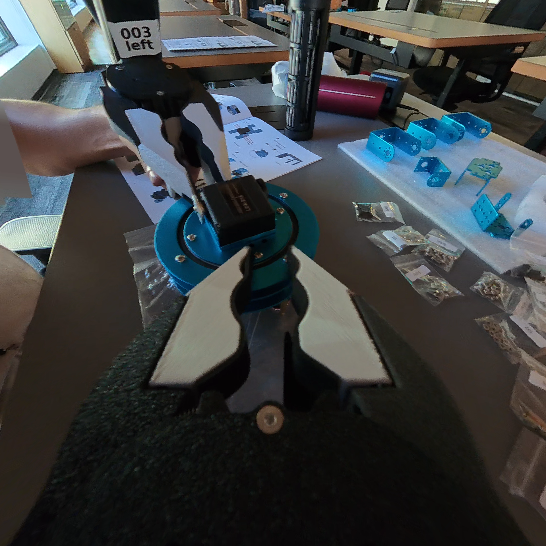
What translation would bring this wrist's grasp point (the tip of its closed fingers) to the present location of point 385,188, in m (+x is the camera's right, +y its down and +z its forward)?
(0.165, -0.109, 0.184)

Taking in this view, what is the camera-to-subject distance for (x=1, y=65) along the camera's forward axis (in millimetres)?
2400

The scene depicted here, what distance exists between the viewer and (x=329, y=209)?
0.31 metres

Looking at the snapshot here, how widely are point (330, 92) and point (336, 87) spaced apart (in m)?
0.01

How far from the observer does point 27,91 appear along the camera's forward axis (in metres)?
2.52

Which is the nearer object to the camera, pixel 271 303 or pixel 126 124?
pixel 271 303

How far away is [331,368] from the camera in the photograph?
0.07 metres

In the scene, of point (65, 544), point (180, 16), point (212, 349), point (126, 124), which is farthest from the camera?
point (180, 16)

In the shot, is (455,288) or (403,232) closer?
(455,288)

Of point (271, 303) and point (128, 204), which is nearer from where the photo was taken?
point (271, 303)

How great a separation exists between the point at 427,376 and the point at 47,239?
1.915ft

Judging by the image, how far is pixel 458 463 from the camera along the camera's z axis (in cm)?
4.8

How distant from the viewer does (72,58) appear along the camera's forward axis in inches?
128.16

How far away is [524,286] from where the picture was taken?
0.23 m

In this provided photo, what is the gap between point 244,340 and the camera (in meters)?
0.07

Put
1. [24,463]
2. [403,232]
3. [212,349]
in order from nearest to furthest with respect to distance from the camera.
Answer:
[212,349]
[24,463]
[403,232]

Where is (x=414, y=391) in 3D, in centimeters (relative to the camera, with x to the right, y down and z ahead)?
(3.7, 3.1, 6.1)

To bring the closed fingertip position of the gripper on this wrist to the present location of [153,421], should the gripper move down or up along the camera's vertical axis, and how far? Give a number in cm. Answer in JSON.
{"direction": "down", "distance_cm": 5.1}

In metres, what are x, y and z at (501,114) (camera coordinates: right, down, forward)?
(2.569, -1.783, 2.576)

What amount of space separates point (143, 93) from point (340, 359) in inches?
10.15

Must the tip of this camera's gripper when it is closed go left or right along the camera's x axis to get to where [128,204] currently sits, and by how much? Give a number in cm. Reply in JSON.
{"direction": "left", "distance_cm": 19.3}

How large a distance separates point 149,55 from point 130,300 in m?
0.23

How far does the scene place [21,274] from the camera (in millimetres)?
232

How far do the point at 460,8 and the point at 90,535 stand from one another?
5578 millimetres

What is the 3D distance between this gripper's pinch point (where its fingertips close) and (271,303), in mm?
36

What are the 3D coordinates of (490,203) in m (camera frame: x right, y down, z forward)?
(0.254, -0.081, 0.268)

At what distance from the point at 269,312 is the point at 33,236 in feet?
1.62
